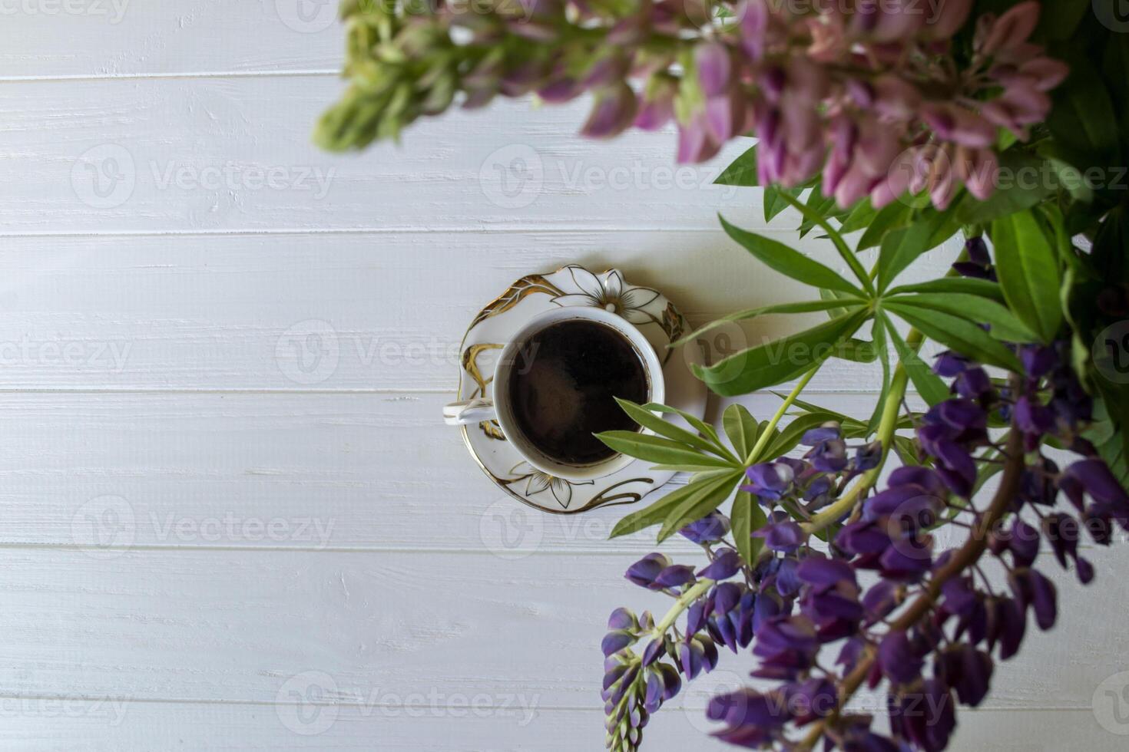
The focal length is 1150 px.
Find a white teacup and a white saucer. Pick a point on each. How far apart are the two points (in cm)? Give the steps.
White teacup: at (519, 360), depth ≈ 61.4 cm
White saucer: at (501, 333), depth ≈ 64.1 cm
Difference in the image plane ≈ 1.9 cm
Depth difference = 64.1 − 61.4 = 2.7 cm
Total distance = √(difference in the image plane² + depth difference²) = √(1.9² + 2.7²) = 3.3 cm
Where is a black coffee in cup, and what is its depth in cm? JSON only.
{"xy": [574, 389], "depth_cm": 61.6}
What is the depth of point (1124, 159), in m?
0.35
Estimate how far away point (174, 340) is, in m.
0.68
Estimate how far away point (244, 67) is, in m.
0.66
